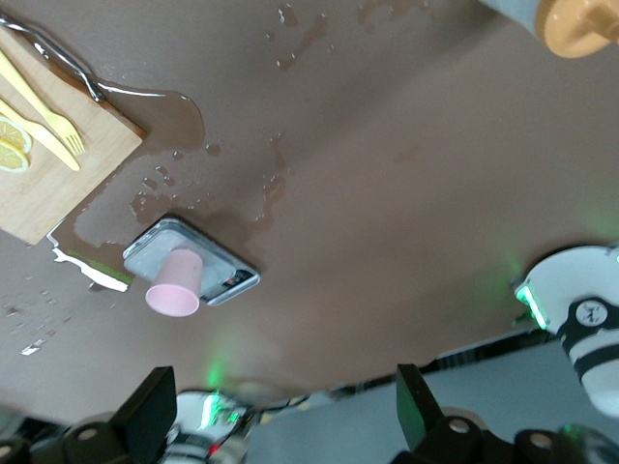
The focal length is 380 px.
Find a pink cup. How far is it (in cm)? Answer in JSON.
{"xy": [172, 294], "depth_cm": 54.0}
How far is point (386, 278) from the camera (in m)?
0.700
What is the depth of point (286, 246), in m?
0.644
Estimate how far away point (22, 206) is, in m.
0.567
